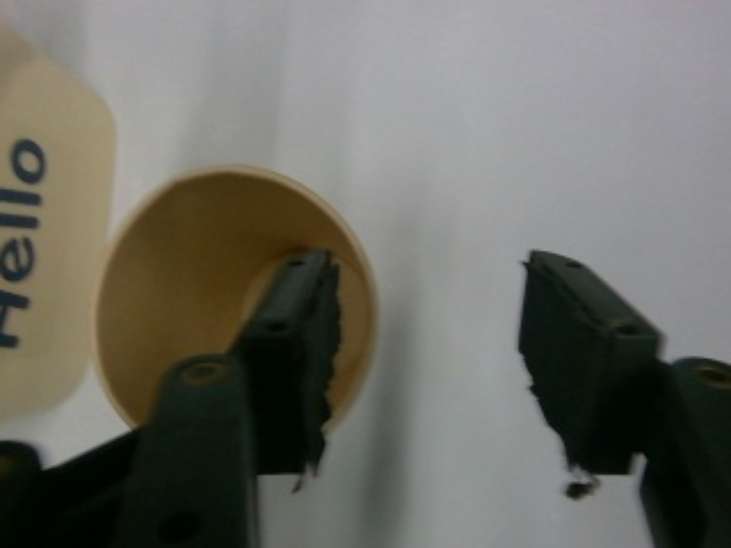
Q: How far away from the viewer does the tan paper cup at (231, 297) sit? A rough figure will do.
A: 19 cm.
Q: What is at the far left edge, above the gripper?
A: It is a cream object with rounded corners and "Hello" printed on it in dark letters.
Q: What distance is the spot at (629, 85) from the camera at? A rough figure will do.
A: Approximately 19 cm.
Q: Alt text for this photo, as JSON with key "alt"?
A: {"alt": "Dark gripper jaws over a white surface, with one jaw reaching over a round tan cup beside a cream object printed with the word Hello"}
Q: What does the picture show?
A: A dark two-jawed gripper is open above a white surface, with one jaw over a tan cup and a cream object reading "Hello" nearby.
